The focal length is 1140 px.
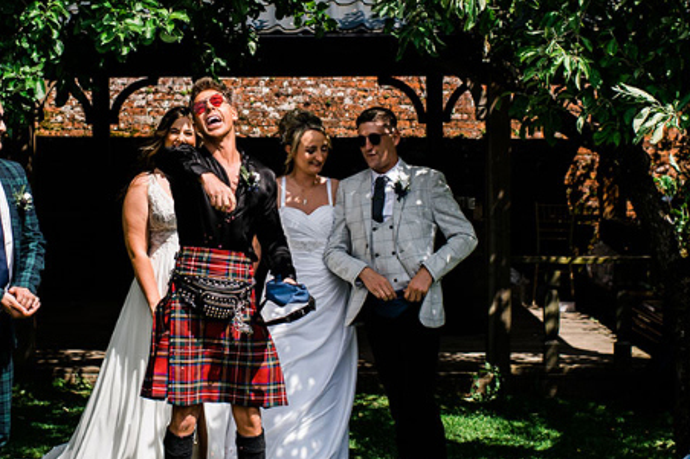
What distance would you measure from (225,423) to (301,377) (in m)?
0.45

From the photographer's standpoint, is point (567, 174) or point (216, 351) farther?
point (567, 174)

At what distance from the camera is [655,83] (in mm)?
5112

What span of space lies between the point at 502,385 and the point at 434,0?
400 cm

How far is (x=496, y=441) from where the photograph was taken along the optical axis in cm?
721

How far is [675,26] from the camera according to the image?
4.96m

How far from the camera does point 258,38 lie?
754cm

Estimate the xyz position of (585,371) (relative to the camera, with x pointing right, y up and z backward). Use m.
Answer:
(1.85, -1.09, -9.19)

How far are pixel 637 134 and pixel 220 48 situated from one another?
2.94 metres

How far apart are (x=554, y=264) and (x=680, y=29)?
4.21 m

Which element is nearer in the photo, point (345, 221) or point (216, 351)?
point (216, 351)

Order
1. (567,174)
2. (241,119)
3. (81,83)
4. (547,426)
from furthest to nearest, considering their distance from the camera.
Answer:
1. (241,119)
2. (567,174)
3. (547,426)
4. (81,83)

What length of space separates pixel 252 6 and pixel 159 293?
5.16 feet

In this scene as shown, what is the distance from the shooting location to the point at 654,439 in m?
7.34

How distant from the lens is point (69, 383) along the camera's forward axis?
27.8ft

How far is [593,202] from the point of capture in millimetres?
12807

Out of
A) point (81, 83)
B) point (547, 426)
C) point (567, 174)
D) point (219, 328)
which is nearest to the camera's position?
point (219, 328)

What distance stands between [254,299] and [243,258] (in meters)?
0.18

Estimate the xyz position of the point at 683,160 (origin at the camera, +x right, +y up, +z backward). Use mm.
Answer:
(2443, 510, -8569)

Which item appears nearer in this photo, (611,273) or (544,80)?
(544,80)

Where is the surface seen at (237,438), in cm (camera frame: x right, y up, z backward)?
(-46, -89, -489)

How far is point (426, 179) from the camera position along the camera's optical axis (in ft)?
18.4

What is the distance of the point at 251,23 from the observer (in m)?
7.42
